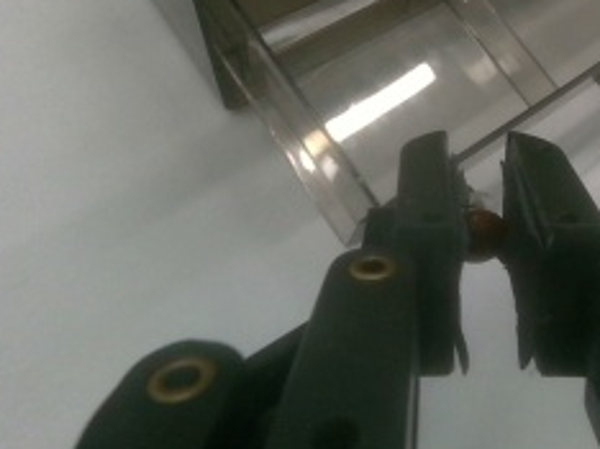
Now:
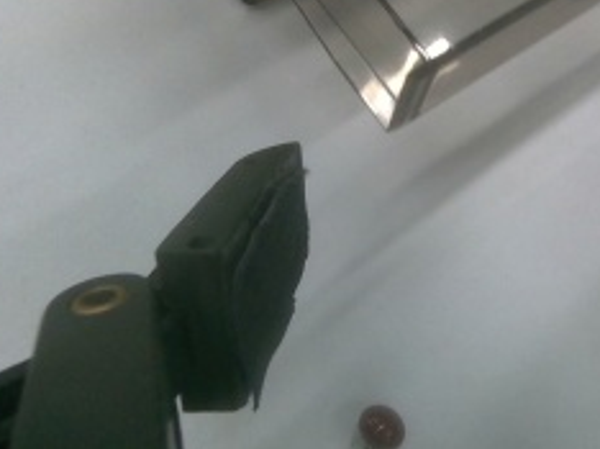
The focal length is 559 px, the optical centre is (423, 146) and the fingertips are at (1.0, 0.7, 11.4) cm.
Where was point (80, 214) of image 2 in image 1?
[77, 308]
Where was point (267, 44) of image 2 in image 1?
[247, 146]
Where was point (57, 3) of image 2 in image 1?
[59, 108]
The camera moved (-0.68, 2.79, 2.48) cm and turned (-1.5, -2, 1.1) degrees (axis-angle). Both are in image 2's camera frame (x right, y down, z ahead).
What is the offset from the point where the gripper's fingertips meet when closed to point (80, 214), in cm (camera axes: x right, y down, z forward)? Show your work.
Match in image 1: (77, 308)
Lens distortion: small
With the camera's turn undone = (77, 308) rotated by (1.5, 2, -1.1) degrees = (109, 295)
Disparity in y = 295 - 214 = 81 px
Pixels from centre = 295 - 146 = 149 px
Depth = (focal length * move down - pixels from centre * move ahead) / disparity = (559 * 2.79 - 149 * 2.48) / 81 = (1559.61 - 369.52) / 81 = 1190.09 / 81 = 14.7 cm
Right of the camera = (x - centre x) * depth / focal length = (80 - 423) * 14.7 / 559 = -9.0 cm
Down from the camera = (y - centre y) * depth / focal length = (214 - 146) * 14.7 / 559 = 1.8 cm
From the fingertips = (right, down, depth) - fingertips = (-9.0, 1.8, 14.7) - (1.0, 0.7, 11.4) = (-10.0, 1.1, 3.3) cm
Between the fingers? no
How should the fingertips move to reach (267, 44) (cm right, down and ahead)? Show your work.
Match in image 1: (247, 146)
Lens distortion: small
With the camera's turn undone = (247, 146) rotated by (1.5, 2, -1.1) degrees = (268, 135)
Disparity in y = 135 - 44 = 91 px
Pixels from centre = 135 - 146 = -11 px
Depth = (focal length * move down - pixels from centre * move ahead) / disparity = (559 * 2.79 - (-11) * 2.48) / 91 = (1559.61 - (-27.28)) / 91 = 1586.89 / 91 = 17.4 cm
Right of the camera = (x - centre x) * depth / focal length = (267 - 423) * 17.4 / 559 = -4.9 cm
Down from the camera = (y - centre y) * depth / focal length = (44 - 146) * 17.4 / 559 = -3.2 cm
From the fingertips = (right, down, depth) - fingertips = (-4.9, -3.2, 17.4) - (1.0, 0.7, 11.4) = (-5.9, -3.9, 6.0) cm
Between the fingers? no
